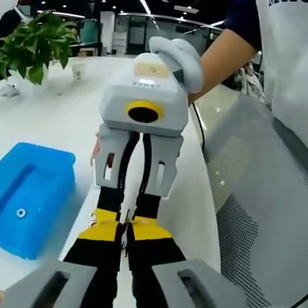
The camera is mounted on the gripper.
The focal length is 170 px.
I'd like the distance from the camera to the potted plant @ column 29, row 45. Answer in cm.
32.3 cm
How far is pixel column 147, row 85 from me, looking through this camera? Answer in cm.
10.7 cm
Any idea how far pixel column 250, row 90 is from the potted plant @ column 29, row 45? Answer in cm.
216.4 cm
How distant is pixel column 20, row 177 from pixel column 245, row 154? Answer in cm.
41.9 cm
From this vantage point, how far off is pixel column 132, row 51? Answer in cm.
547.0 cm
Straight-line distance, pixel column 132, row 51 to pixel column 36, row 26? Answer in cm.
617.3 cm
